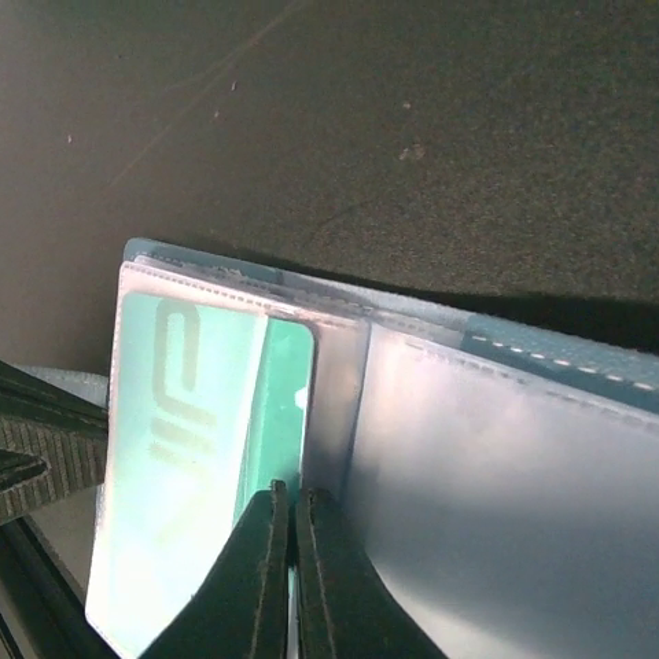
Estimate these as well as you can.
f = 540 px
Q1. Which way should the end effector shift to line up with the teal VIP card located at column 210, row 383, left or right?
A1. Left

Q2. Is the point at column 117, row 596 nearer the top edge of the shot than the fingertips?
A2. No

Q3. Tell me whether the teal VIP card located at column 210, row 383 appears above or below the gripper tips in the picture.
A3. Above

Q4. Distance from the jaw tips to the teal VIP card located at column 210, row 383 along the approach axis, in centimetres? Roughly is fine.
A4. ~2 cm

